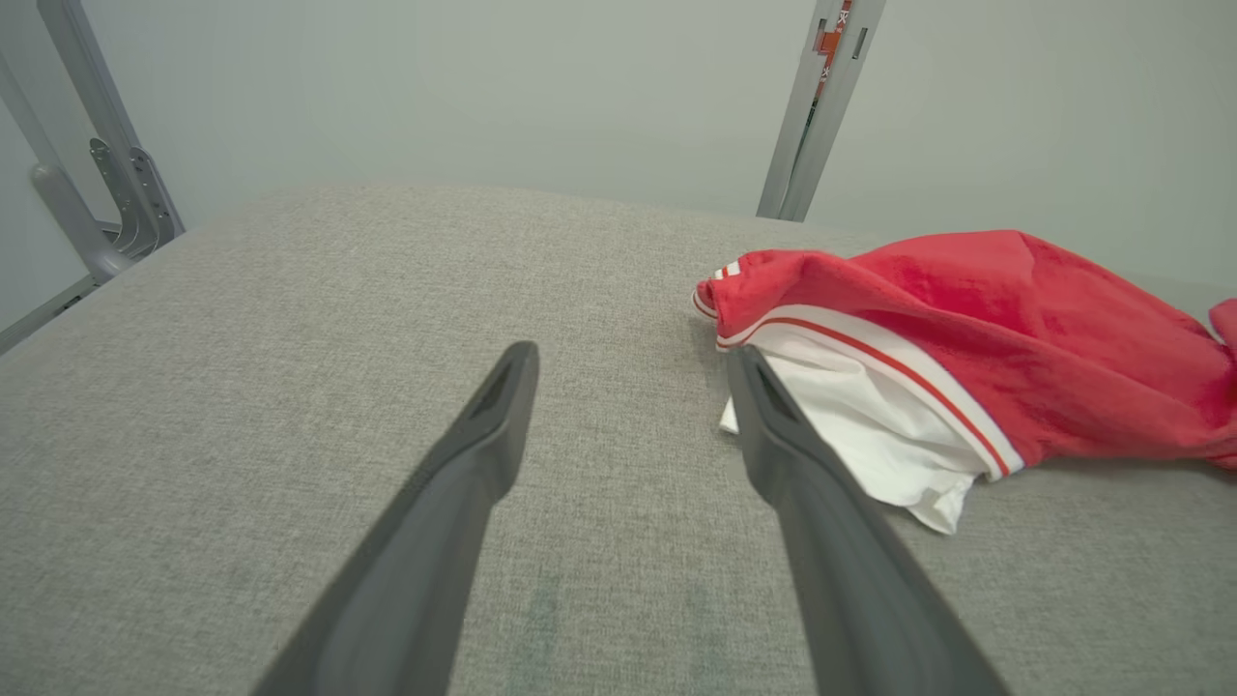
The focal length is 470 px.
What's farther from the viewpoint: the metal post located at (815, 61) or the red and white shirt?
metal post
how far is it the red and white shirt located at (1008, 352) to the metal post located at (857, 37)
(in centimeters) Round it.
55
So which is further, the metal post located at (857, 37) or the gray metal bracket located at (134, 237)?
gray metal bracket
